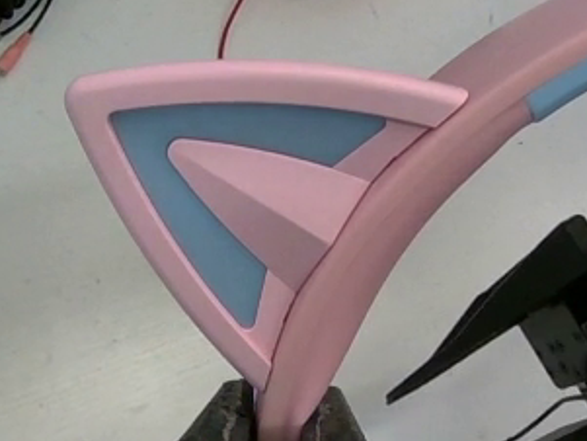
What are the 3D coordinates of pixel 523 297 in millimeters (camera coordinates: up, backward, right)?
(-32, -312, 95)

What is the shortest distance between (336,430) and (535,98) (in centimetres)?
5.5

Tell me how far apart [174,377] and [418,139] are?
39.0cm

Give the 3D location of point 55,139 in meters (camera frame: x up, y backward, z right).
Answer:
(0.050, -0.501, -0.151)

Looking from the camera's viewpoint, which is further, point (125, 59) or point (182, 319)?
point (125, 59)

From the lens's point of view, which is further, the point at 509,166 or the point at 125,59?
the point at 509,166

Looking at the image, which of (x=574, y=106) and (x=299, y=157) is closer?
(x=299, y=157)

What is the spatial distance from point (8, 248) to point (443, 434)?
12.11 inches

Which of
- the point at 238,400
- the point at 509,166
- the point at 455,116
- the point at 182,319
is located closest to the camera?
the point at 455,116

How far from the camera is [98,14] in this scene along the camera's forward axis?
0.540 m

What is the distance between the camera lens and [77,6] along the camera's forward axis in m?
0.537

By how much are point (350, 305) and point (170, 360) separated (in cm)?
37.5

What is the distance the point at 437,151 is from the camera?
10.6cm

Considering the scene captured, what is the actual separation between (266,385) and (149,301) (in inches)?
14.75

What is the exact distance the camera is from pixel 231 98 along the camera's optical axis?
10.5 cm

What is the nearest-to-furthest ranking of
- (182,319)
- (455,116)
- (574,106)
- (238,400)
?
(455,116) → (238,400) → (182,319) → (574,106)

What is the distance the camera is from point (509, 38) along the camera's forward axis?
109 mm

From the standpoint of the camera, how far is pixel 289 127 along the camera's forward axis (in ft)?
0.353

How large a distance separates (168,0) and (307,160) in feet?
1.582

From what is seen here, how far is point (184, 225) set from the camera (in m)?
0.112

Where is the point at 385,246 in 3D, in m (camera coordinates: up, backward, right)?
(-0.004, -0.113, 0.014)

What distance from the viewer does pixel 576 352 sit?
33.0 cm

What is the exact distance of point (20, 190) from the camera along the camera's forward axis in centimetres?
48.3
